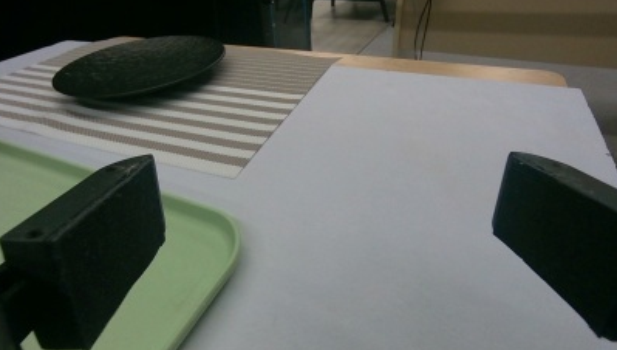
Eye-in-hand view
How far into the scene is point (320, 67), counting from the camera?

It's 433 millimetres away.

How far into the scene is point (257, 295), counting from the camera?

It's 183 millimetres away.

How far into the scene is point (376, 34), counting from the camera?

It's 2841 millimetres away.

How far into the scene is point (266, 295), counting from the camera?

It's 182 millimetres away.

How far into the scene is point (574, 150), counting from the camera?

It's 264 millimetres away.

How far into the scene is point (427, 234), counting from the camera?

It's 208 millimetres away.

